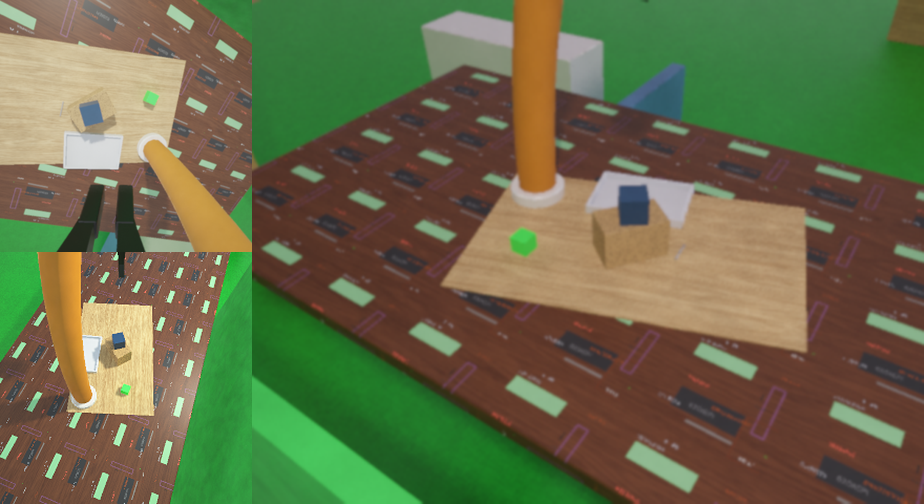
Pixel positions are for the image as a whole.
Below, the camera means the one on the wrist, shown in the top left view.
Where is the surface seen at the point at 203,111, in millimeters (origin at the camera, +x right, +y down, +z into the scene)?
(238, -42, 539)

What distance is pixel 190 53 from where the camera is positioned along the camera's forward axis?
1.565 ft

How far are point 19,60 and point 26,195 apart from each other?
1.188ft

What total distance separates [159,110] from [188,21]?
22.6 cm

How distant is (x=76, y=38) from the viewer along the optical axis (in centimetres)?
40.8

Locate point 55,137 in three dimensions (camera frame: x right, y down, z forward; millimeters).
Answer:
(-185, 31, 459)

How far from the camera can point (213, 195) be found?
66.6 centimetres

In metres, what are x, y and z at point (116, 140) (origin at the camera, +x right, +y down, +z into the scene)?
(-0.028, 0.043, 0.497)

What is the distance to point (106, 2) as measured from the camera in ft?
1.320

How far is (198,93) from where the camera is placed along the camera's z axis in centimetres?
51.6

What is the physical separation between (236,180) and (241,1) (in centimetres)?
65.7

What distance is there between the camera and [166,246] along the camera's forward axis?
172.7cm

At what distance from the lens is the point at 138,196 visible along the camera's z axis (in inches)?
22.99

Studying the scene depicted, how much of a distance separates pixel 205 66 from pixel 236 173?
17.08 inches

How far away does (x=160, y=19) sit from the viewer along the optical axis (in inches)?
17.17

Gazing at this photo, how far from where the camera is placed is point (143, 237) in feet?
5.635
